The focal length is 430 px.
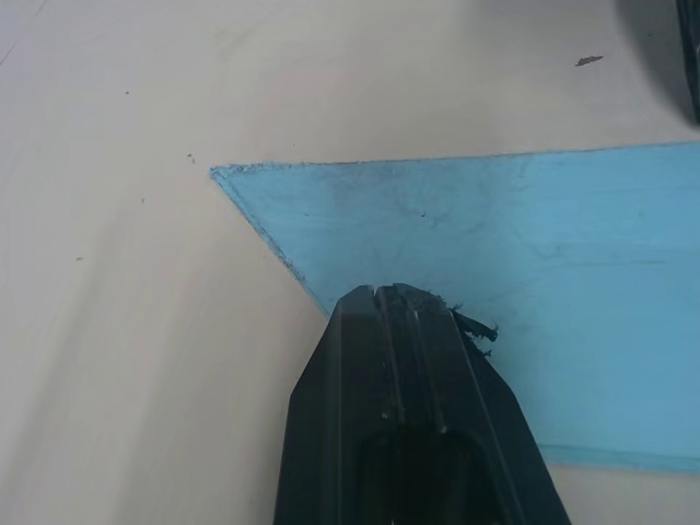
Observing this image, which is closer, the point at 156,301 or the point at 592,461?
the point at 592,461

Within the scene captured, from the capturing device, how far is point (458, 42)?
13.3 cm

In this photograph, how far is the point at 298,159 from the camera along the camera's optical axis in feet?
0.401

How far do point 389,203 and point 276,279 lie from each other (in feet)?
0.112

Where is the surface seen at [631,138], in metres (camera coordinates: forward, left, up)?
(0.107, -0.071, 0.031)

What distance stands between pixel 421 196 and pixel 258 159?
49 mm

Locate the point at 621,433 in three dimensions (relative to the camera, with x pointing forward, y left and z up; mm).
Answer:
(78, -50, -32)

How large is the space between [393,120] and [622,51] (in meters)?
0.067

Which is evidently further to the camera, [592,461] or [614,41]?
[614,41]

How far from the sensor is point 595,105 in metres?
0.113

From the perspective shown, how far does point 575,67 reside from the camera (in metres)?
0.120

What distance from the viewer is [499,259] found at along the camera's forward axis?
100mm

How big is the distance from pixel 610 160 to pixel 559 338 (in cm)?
4.6

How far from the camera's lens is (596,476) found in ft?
0.244

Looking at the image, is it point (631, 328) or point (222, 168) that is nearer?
point (631, 328)

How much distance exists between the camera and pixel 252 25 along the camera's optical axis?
0.523 ft

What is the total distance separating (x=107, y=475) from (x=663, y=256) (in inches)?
4.99

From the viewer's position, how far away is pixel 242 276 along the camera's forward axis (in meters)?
0.108

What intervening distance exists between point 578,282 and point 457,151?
0.149ft

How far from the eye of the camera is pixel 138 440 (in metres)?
0.092

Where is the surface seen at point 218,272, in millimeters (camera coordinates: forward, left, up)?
(110, 34, -3)
